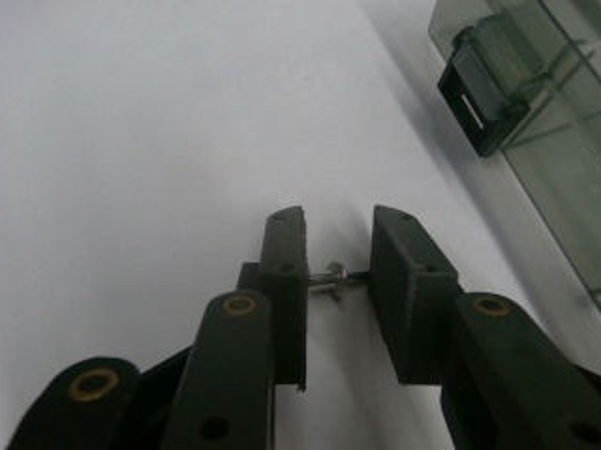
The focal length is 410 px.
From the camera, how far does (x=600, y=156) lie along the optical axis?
83 millimetres

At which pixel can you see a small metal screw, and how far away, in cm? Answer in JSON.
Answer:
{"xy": [335, 280], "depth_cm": 9.8}

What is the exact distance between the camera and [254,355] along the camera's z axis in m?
0.056

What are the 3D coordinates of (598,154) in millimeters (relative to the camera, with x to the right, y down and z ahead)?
(61, -14, 83)

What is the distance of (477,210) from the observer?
115mm

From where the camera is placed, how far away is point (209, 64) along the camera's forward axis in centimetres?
13.4

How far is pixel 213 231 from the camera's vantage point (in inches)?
4.53

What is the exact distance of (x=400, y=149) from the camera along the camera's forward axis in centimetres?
12.2

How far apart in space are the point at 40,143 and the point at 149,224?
46 mm

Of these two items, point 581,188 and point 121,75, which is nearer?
point 581,188

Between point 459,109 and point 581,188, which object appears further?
point 459,109

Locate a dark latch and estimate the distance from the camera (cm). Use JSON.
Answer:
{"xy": [487, 89], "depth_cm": 9.7}

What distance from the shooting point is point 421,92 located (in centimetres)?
12.9

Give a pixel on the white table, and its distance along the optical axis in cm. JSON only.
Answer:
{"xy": [92, 141], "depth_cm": 12.5}

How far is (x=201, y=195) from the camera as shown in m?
0.119

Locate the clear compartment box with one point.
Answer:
(600, 197)

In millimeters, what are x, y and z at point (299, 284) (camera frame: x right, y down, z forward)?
(0, 10, 71)

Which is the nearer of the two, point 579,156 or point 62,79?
point 579,156

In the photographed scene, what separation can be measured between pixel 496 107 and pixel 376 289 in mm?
52

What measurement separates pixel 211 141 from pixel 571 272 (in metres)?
0.108
